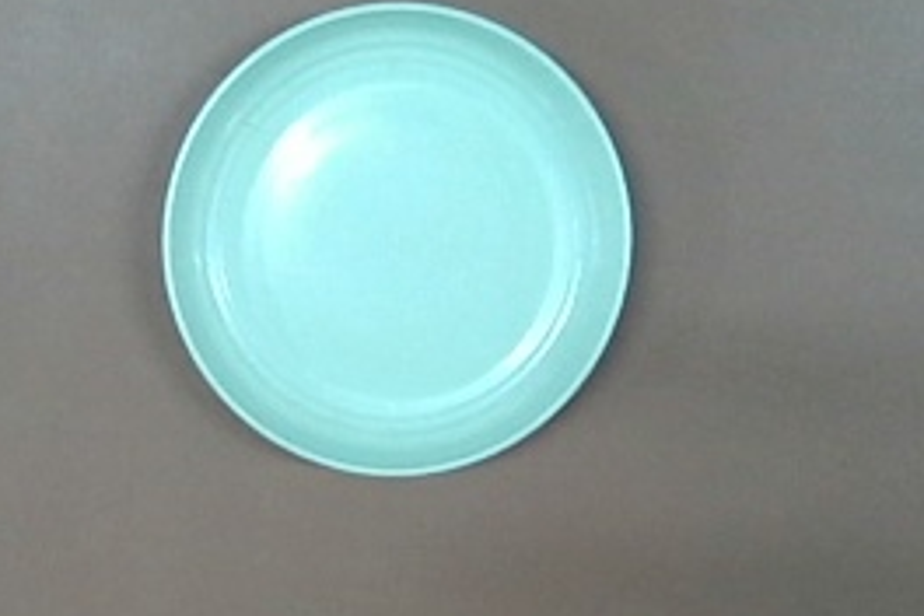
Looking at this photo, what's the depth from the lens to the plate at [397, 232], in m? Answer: approx. 0.594 m
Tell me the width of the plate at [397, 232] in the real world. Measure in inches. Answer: approx. 7.8 in
